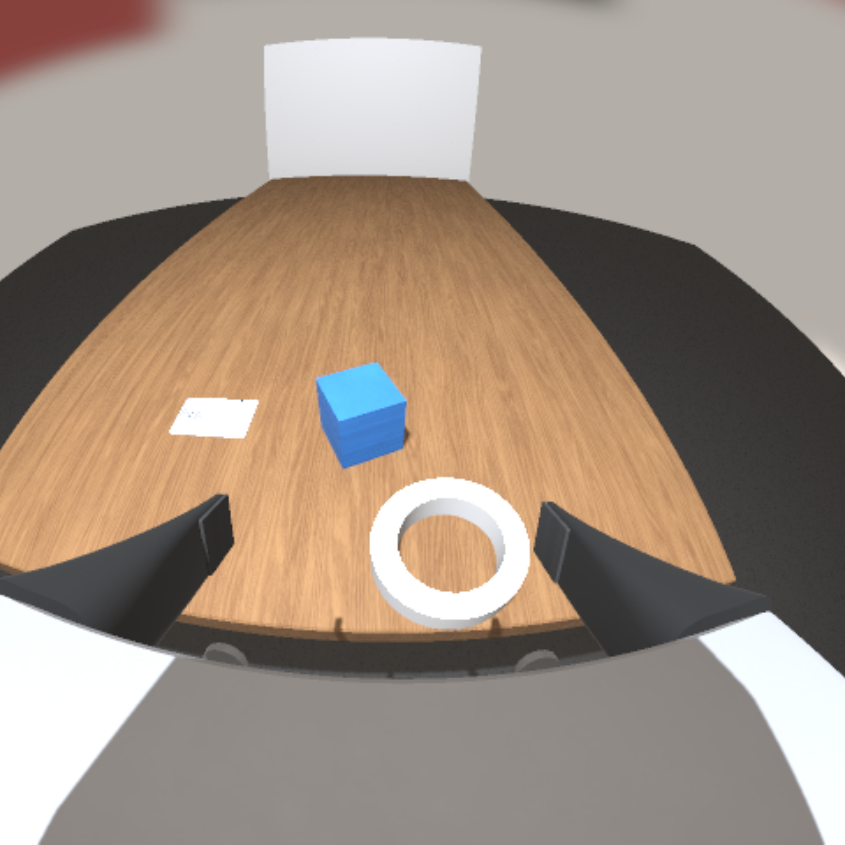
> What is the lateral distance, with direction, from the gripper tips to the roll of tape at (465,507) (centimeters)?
right 6.0 cm
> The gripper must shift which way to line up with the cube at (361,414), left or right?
left
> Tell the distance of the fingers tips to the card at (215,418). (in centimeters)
roughly 32.7 cm
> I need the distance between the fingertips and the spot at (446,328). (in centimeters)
roughly 44.2 cm
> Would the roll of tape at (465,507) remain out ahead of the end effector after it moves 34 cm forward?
no
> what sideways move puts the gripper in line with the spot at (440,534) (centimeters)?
right 4.1 cm
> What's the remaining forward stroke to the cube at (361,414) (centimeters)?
roughly 20.5 cm
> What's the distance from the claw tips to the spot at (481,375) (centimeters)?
roughly 36.2 cm
